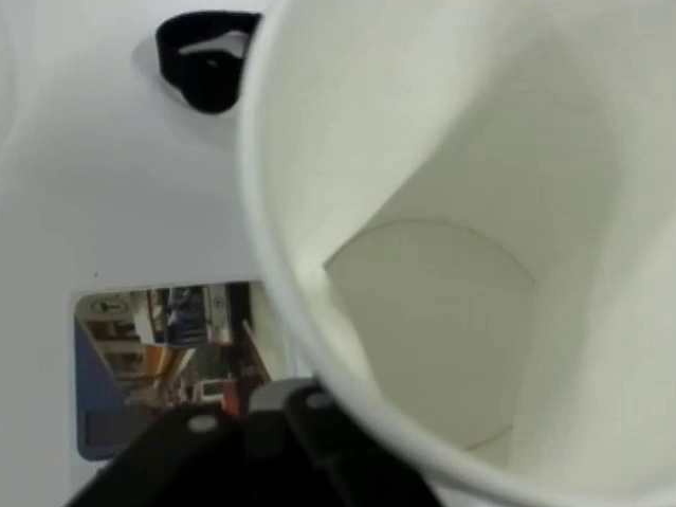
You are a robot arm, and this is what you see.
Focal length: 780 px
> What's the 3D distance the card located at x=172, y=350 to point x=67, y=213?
The distance is about 4.5 centimeters.
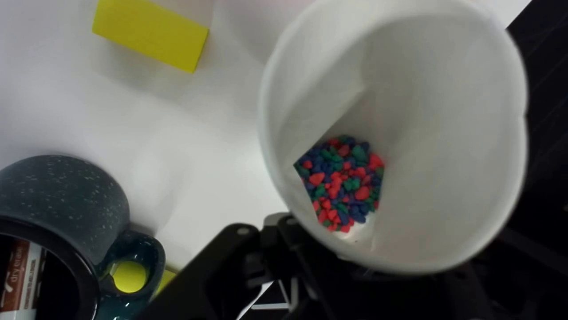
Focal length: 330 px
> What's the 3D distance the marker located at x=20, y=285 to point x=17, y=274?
The distance is about 0.7 centimeters.
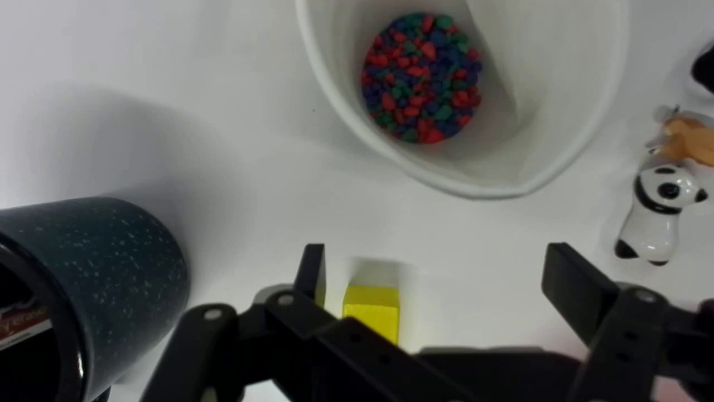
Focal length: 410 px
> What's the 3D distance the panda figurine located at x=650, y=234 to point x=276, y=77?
The distance is about 20.4 centimeters.
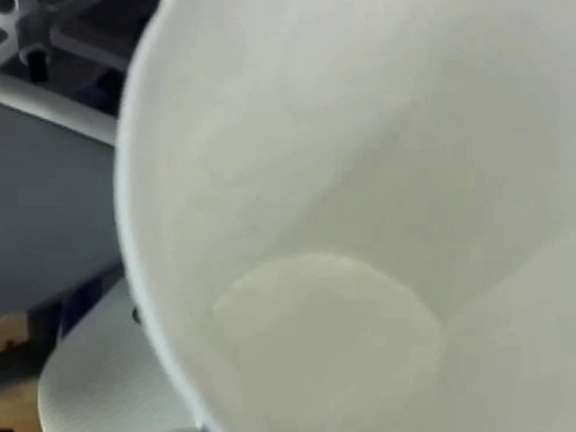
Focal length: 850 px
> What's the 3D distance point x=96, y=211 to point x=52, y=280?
The distance is about 17.4 centimeters.
